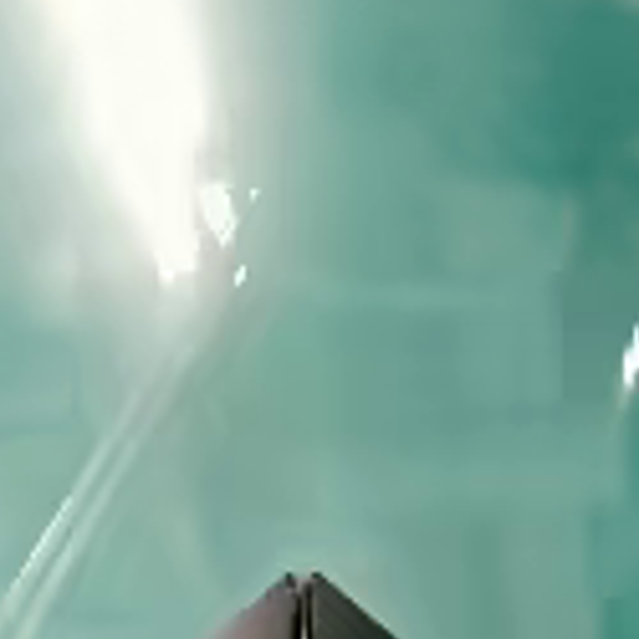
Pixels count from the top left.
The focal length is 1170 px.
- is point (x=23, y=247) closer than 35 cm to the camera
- yes
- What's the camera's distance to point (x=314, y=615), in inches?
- Around 5.7 in.
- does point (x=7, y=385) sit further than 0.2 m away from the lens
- yes
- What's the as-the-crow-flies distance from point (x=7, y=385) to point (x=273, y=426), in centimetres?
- That's roughly 6.3 cm.
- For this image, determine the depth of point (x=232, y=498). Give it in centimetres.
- Estimated at 27.4 cm.
